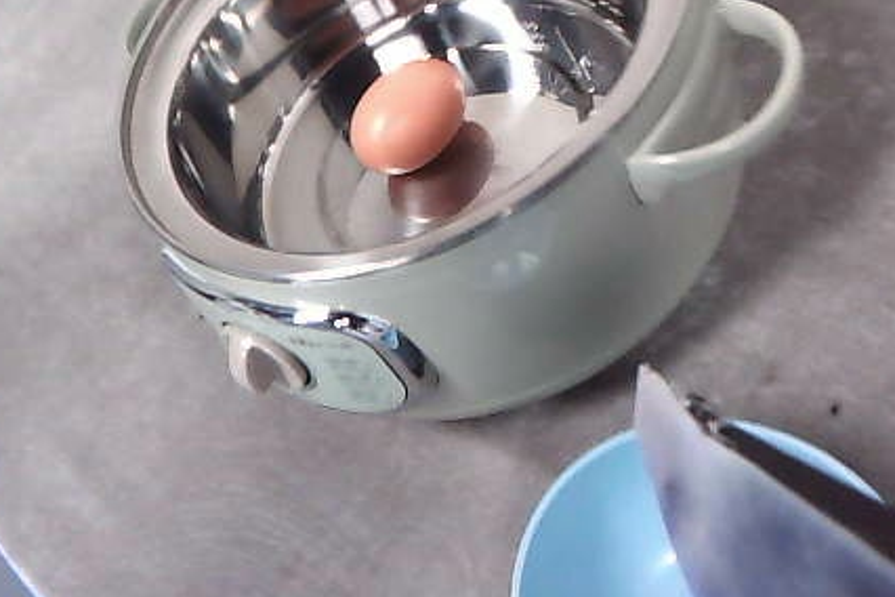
Operator: Measure how far the brown egg seen at (410, 114) is from the gripper's fingertips. I need it in cm. Tell me briefly.
Robot: Roughly 28.3 cm.
Operator: From the jaws, how far left or right is the steamer seen at (475, 297)? I need it in cm. Answer in a sentence.
Robot: It comes to 5.0 cm to the right.
Operator: What's the along-axis gap between the gripper tips and the steamer seen at (475, 297)? I need it in cm. Tell me briefly.
Robot: About 16.4 cm.
